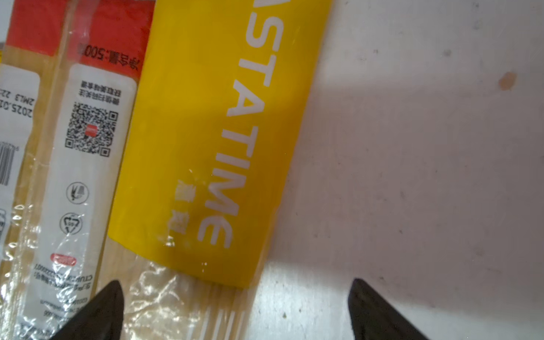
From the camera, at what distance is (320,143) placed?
0.131 metres

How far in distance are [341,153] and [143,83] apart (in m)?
0.104

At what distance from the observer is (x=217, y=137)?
105 mm

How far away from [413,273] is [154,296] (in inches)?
4.82

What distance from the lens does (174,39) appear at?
10.6 cm

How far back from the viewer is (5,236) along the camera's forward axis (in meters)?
0.111

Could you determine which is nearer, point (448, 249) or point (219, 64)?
point (219, 64)

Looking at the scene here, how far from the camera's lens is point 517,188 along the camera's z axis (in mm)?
129

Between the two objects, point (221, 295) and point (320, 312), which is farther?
point (320, 312)

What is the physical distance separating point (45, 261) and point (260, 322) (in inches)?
4.58

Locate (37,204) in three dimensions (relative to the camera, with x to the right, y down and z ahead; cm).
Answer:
(-12.1, 1.7, 11.2)

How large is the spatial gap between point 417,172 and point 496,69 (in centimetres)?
5.3

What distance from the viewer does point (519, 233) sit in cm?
13.0

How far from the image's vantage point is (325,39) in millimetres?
128

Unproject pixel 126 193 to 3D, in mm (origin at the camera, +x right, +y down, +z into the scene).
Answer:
(-72, 11, 113)

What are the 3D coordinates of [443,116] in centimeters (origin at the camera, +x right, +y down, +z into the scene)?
(7.8, -2.4, 12.8)

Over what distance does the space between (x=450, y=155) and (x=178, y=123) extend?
0.126 m

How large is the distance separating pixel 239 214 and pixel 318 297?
6.2 cm

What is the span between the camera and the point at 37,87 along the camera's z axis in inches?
4.24

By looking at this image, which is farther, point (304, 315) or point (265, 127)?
point (304, 315)

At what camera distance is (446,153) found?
129 millimetres
